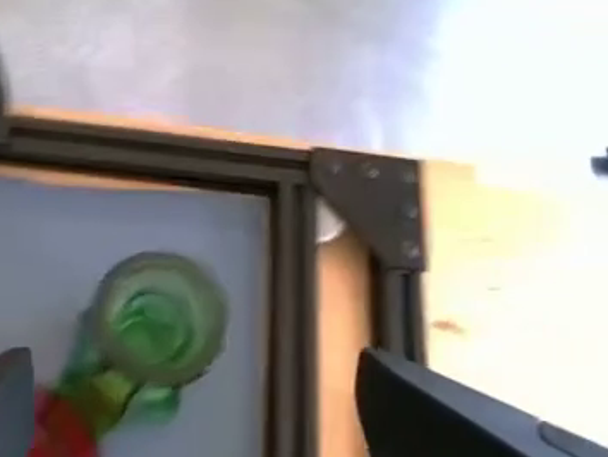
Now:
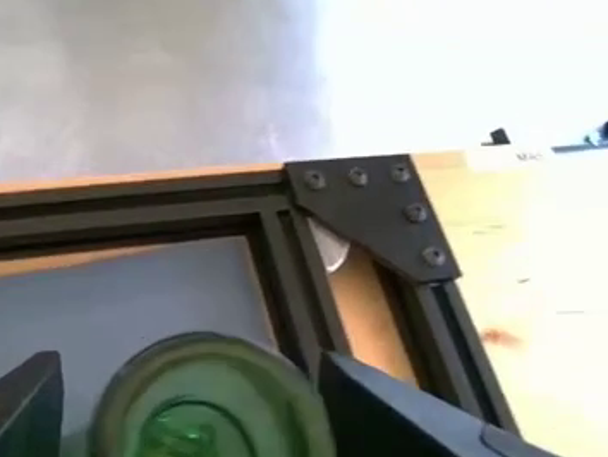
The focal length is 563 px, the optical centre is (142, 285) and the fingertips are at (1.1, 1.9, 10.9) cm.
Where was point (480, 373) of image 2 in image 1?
[413, 345]
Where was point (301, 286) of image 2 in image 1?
[295, 246]
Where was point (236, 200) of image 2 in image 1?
[264, 167]
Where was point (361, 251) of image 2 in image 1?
[354, 232]
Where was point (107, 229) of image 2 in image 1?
[157, 169]
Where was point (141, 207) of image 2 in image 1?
[189, 157]
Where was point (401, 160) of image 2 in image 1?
[411, 165]
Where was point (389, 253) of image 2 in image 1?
[374, 238]
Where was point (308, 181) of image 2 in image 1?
[326, 165]
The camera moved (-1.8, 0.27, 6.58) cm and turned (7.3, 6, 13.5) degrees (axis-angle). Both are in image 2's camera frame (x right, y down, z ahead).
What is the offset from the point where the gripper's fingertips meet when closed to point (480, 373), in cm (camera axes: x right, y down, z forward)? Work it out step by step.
In image 1: (413, 345)
Lens distortion: small
Without the rotation = (413, 345) rotated by (-7.3, -6, -13.5) degrees = (362, 357)
Parallax in x = 362 − 480 = -118 px
Pixels from centre = 362 − 142 = 220 px
Depth = (focal length × move right − pixels from centre × move ahead) / parallax = (563 × (-1.8) − 220 × 6.58) / (-118) = (-1013.4 − 1447.6) / (-118) = -2461 / (-118) = 20.9 cm
Right of the camera = (x − centre x) × depth / focal length = (480 − 142) × 20.9 / 563 = 12.5 cm
Down from the camera = (y − centre y) × depth / focal length = (373 − 285) × 20.9 / 563 = 3.3 cm
Offset = (right, down, depth) − fingertips = (12.5, 3.3, 20.9) − (1.1, 1.9, 10.9) = (11.4, 1.4, 10.0) cm
Between the fingers? no
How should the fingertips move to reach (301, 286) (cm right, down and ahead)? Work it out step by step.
In image 1: (295, 246)
Lens distortion: small
Without the rotation = (295, 246) rotated by (-7.3, -6, -13.5) degrees = (229, 290)
Parallax in x = 229 − 301 = -72 px
Pixels from centre = 229 − 142 = 87 px
Depth = (focal length × move right − pixels from centre × move ahead) / parallax = (563 × (-1.8) − 87 × 6.58) / (-72) = (-1013.4 − 572.46) / (-72) = -1585.86 / (-72) = 22.0 cm
Right of the camera = (x − centre x) × depth / focal length = (301 − 142) × 22.0 / 563 = 6.2 cm
Down from the camera = (y − centre y) × depth / focal length = (286 − 285) × 22.0 / 563 = 0.0 cm
Offset = (right, down, depth) − fingertips = (6.2, 0.0, 22.0) − (1.1, 1.9, 10.9) = (5.1, -1.9, 11.1) cm
Between the fingers? no
